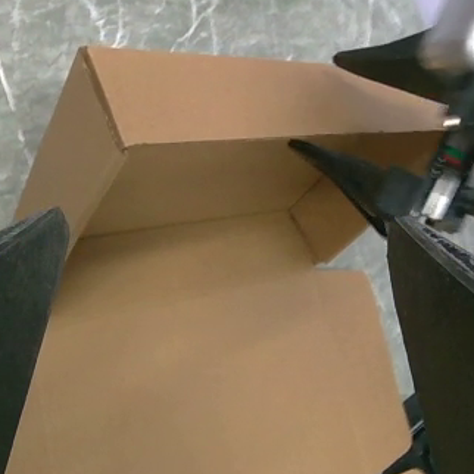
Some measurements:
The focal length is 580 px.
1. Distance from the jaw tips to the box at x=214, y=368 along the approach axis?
65 mm
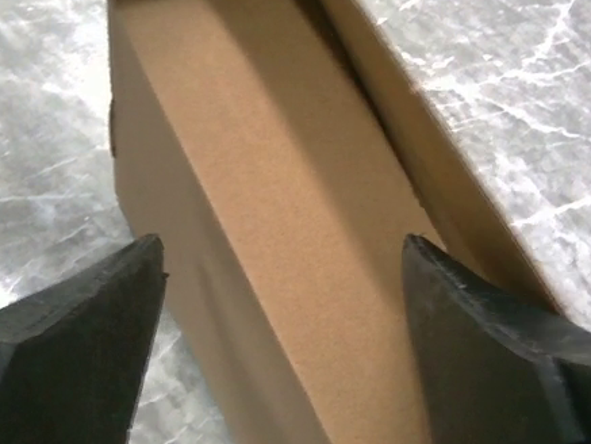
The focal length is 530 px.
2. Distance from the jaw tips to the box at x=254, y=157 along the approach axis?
18 mm
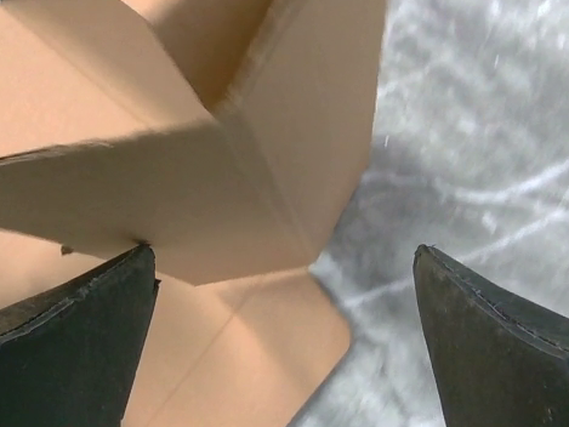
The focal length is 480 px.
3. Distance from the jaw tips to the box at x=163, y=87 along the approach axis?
151 mm
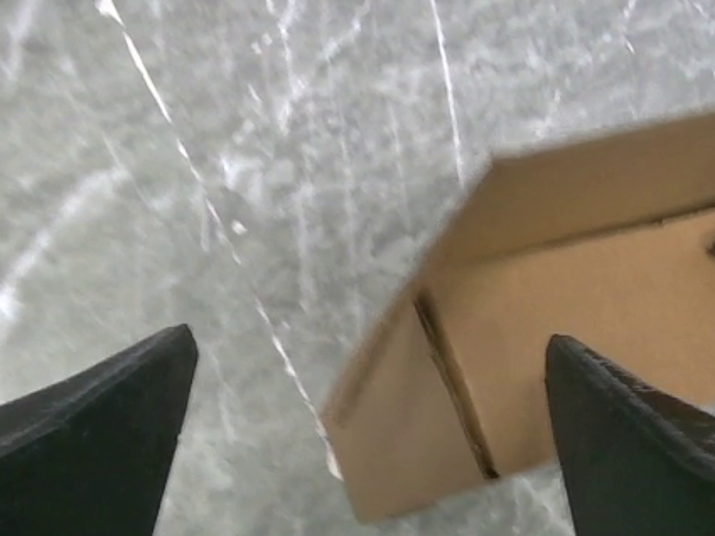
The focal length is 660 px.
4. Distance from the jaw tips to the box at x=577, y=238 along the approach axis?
57 mm
